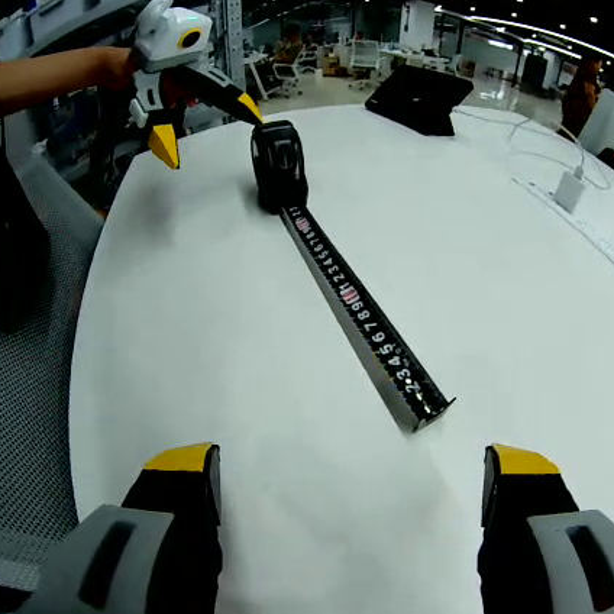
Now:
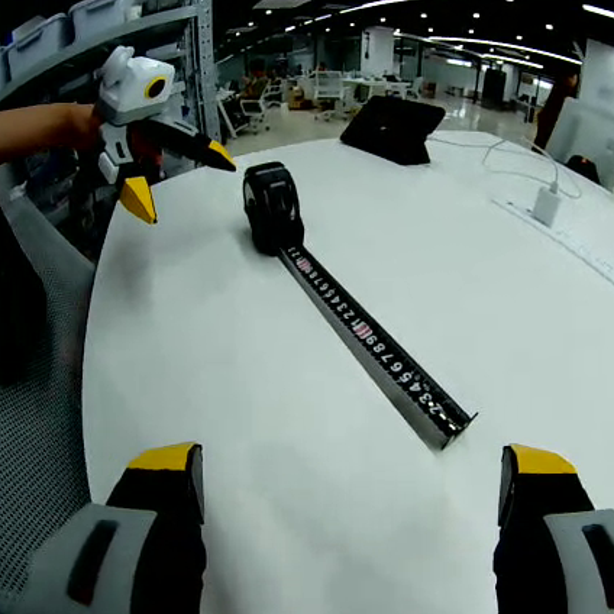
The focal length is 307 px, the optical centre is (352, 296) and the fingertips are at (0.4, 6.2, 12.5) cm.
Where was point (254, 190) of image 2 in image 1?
[259, 147]
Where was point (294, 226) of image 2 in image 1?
[298, 186]
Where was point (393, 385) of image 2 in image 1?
[371, 356]
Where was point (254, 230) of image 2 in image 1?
[259, 188]
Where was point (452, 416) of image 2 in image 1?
[429, 398]
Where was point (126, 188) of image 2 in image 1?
[153, 136]
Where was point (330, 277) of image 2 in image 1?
[326, 239]
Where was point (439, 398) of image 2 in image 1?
[418, 377]
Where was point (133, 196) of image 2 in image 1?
[159, 143]
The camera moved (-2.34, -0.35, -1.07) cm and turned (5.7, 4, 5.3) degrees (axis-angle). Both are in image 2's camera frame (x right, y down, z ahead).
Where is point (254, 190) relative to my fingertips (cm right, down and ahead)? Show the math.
In image 1: (259, 147)
Lens distortion: too large to triangulate
Depth by eye ≈ 28.5 cm
Right of the camera ≈ -9.9 cm
Down from the camera ≈ -10.7 cm
Offset = (right, down, depth) − fingertips = (-9.9, -10.7, 28.5) − (0.4, 6.2, 12.5) = (-10.3, -16.9, 16.0) cm
If I closed now, would that point be between the fingertips? no
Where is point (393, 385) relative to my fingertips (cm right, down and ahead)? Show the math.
In image 1: (371, 356)
Lens distortion: small
Corrected for the turn = (371, 356) rotated by (-5.7, -4, -5.3) degrees = (357, 387)
Shift in x = 357 − 393 = -36 px
Pixels from centre = 357 − 352 = 5 px
Depth = (focal length × move right − pixels from centre × move ahead) ÷ shift = (307 × (-2.34) − 5 × (-1.07)) ÷ (-36) = (-718.38 − (-5.35)) ÷ (-36) = -713.03 ÷ (-36) = 19.8 cm
Right of the camera ≈ 2.7 cm
Down from the camera ≈ 6.0 cm
Offset = (right, down, depth) − fingertips = (2.7, 6.0, 19.8) − (0.4, 6.2, 12.5) = (2.3, -0.2, 7.3) cm
If I closed now, would that point be between the fingertips? no
